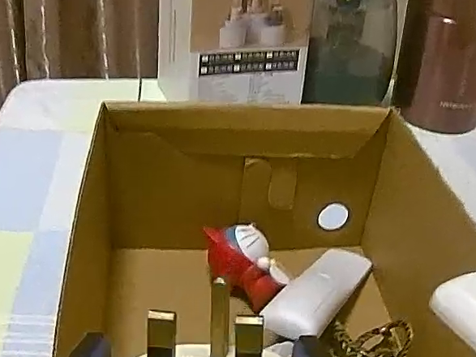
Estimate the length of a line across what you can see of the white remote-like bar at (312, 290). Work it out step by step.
Actual size ≈ 3.7 cm
Edges: (298, 276), (337, 315)
Size in pixels = sqrt((337 - 298)^2 + (315 - 276)^2) = 55 px
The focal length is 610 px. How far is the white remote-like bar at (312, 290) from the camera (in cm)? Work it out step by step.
Depth = focal length * actual size / size in pixels = 610 * 3.7 / 55 = 41.0 cm
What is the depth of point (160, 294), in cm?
44.4
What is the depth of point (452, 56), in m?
0.632
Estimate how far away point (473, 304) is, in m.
0.203
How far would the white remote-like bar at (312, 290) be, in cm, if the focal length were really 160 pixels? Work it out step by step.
Depth = focal length * actual size / size in pixels = 160 * 3.7 / 55 = 10.8 cm
